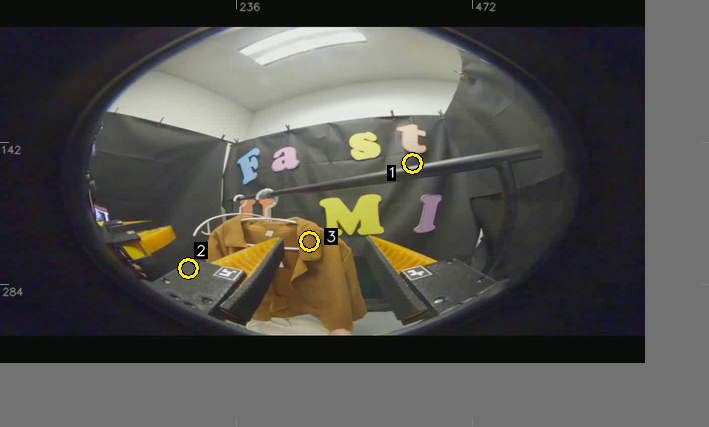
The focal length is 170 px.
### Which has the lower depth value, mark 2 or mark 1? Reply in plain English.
It looks like mark 2 is nearer.

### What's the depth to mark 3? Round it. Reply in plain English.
Looks like 0.40 meters.

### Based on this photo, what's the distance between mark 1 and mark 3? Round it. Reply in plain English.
About 0.96 meters apart.

